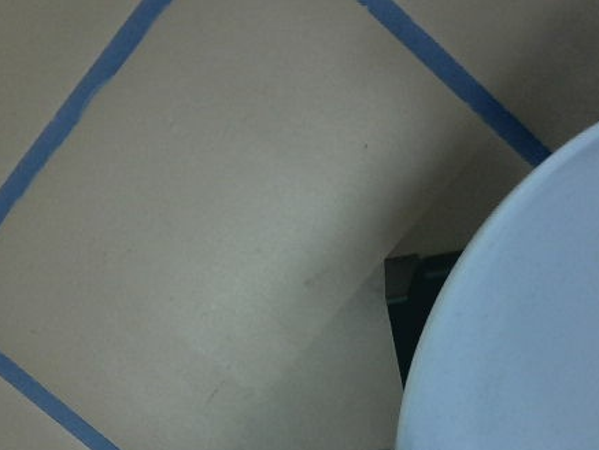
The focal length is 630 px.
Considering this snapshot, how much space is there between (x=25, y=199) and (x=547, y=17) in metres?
0.245

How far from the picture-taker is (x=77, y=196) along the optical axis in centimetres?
30.1

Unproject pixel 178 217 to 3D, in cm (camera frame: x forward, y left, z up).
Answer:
(29.5, 5.5, 0.3)

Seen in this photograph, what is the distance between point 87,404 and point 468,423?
209 millimetres

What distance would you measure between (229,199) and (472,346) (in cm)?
15.4

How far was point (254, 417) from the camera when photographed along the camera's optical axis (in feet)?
0.994

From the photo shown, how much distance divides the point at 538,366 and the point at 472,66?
0.470ft

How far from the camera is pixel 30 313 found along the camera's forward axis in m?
0.311

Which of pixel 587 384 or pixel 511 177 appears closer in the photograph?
pixel 587 384

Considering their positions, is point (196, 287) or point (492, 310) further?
point (196, 287)

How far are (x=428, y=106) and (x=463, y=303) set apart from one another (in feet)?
0.450

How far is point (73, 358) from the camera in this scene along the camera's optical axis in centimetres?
31.1

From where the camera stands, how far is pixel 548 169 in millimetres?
151

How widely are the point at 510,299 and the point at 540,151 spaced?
12.6 centimetres

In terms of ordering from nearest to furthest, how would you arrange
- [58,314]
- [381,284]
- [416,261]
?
1. [416,261]
2. [381,284]
3. [58,314]

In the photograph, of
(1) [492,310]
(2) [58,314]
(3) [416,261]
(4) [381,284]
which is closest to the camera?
(1) [492,310]

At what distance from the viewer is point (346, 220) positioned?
0.285 metres

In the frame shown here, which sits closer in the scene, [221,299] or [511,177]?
[511,177]

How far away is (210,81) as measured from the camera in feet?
0.937

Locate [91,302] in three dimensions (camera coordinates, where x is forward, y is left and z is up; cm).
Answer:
(30.6, 9.8, -3.7)

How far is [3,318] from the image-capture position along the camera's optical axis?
1.028 feet

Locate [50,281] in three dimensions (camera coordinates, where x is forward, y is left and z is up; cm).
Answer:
(30.8, 11.7, -2.7)

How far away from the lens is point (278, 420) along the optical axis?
0.989ft
